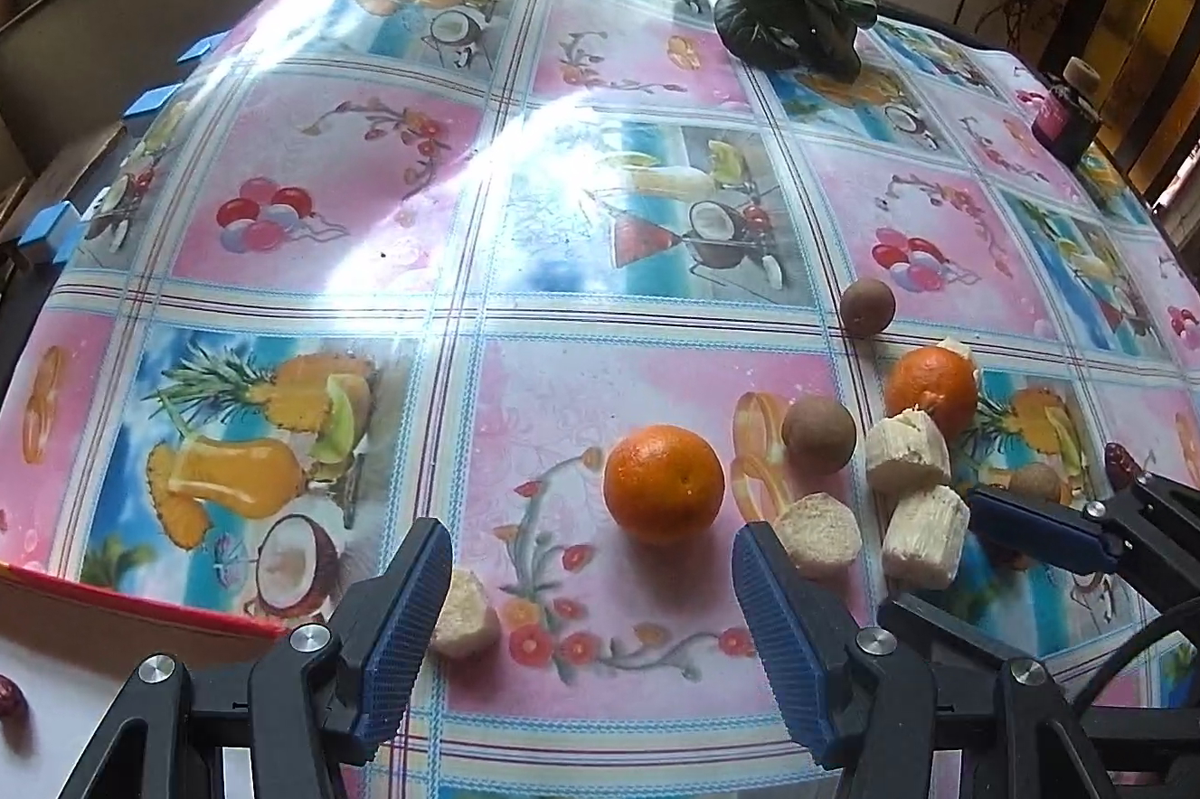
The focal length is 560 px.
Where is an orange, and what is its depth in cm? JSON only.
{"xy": [665, 475], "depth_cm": 14.2}
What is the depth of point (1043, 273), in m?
0.236
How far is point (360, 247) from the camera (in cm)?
21.4
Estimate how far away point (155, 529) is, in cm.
14.9
